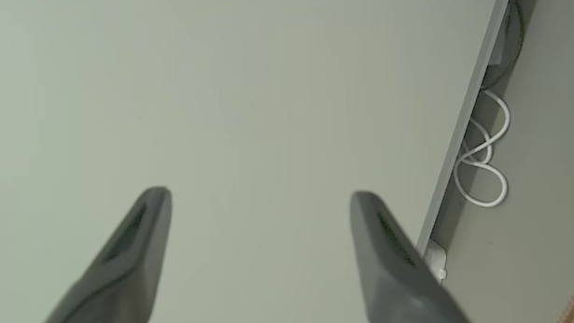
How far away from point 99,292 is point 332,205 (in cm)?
77.4

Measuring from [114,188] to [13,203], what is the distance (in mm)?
176

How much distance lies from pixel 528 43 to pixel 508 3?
0.251 feet

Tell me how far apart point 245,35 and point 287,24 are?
6.6 cm

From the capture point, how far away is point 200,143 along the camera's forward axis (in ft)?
2.47

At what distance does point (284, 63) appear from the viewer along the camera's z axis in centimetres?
71.4

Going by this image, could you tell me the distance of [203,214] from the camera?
0.81 meters

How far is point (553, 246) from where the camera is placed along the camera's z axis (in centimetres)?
66.4

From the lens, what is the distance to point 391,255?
0.280 ft

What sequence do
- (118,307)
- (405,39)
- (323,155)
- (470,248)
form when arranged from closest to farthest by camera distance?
(118,307)
(405,39)
(323,155)
(470,248)

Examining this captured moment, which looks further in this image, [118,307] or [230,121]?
[230,121]

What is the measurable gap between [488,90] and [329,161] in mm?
324

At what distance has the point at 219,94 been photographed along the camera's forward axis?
72.1 centimetres

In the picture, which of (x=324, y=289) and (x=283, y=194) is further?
(x=324, y=289)

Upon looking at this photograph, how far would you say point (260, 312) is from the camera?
0.93m

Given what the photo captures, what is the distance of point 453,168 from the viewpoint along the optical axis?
924 millimetres

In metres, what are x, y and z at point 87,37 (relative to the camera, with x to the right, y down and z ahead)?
(-0.294, -0.182, 0.659)

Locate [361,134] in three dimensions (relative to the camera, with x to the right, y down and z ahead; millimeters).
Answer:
(125, -45, 783)

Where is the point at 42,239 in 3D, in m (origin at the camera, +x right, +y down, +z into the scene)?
(-0.441, 0.140, 0.790)

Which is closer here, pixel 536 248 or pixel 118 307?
pixel 118 307

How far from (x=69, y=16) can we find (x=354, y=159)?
19.73 inches

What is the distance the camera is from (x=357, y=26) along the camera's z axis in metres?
0.70

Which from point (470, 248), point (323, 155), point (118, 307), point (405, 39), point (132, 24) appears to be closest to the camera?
point (118, 307)
